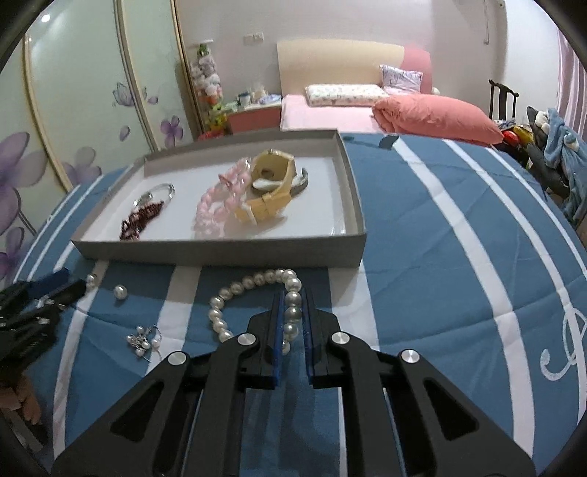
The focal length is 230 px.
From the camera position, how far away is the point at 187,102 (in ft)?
5.55

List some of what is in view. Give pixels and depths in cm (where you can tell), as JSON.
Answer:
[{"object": "tan watch", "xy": [271, 191]}, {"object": "white pearl bracelet", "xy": [253, 282]}, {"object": "floral wardrobe", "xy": [91, 98]}, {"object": "pink quilt", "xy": [436, 117], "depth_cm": 81.4}, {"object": "pink bead bracelet", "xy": [219, 204]}, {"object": "chain", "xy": [143, 341]}]

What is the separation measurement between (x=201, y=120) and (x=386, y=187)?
2.25 meters

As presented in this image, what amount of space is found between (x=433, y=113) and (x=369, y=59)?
1.19m

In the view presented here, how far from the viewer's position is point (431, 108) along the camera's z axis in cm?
83.0

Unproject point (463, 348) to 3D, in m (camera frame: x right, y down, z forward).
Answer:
(0.115, 0.075, 0.107)

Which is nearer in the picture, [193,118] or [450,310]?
[450,310]

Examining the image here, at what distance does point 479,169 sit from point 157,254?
0.45 meters

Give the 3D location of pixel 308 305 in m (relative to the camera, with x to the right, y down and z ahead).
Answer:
(0.007, 0.030, 0.100)

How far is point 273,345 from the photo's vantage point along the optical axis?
75mm

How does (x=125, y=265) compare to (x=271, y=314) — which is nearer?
(x=271, y=314)

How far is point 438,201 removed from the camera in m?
0.21

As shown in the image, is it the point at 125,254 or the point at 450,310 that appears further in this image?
the point at 125,254

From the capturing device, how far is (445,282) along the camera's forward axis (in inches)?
5.70

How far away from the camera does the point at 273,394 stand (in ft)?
0.35

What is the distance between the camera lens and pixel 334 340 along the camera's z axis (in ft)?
0.23

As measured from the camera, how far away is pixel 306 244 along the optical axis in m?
0.15

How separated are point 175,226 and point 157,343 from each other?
0.419ft
